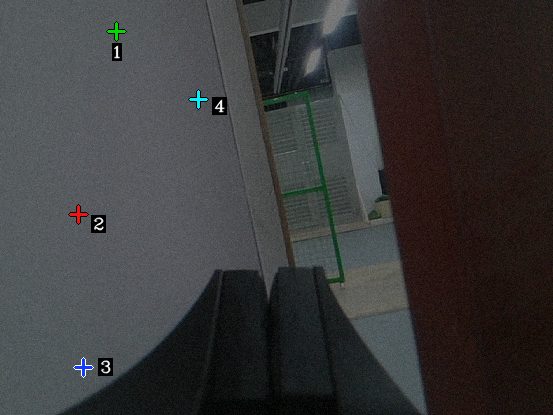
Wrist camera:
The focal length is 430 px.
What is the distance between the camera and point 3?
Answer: 55.2cm
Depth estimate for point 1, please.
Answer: 64.7cm
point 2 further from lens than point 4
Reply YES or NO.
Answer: NO
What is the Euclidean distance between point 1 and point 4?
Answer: 16.5cm
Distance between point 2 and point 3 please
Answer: 19.6cm
